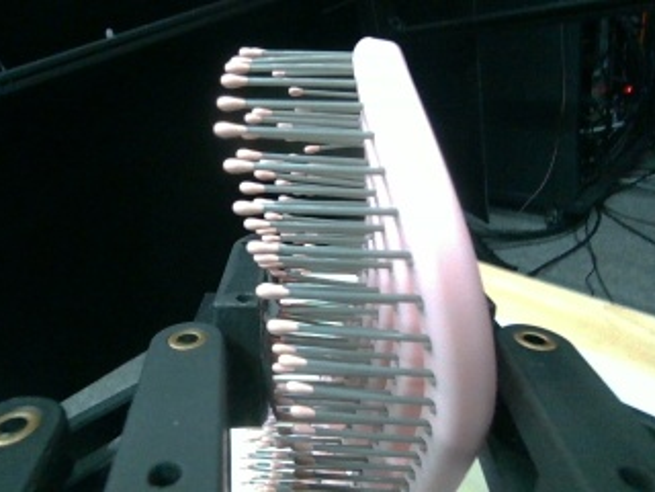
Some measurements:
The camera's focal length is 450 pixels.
1. Give the depth of the surface at (x=541, y=203) relative to the camera.
[A] 256.9 inches
[B] 31.7 inches
[C] 63.7 inches
[D] 127.9 inches
[C] 63.7 inches
2. i need the depth for the surface at (x=551, y=146)
[A] 28.0 inches
[B] 59.0 inches
[C] 124.0 inches
[B] 59.0 inches
3. Could you figure out which of the surface at (x=633, y=382) and the surface at (x=84, y=134) is farther away?
[A] the surface at (x=84, y=134)
[B] the surface at (x=633, y=382)
[A] the surface at (x=84, y=134)
4. What's the range from the camera to the surface at (x=150, y=62)?
[A] 111.6 inches
[B] 66.7 inches
[C] 39.8 inches
[D] 23.8 inches
[C] 39.8 inches
5. Camera-to-surface at (x=105, y=292) range?
[A] 43.0 inches
[B] 78.4 inches
[A] 43.0 inches
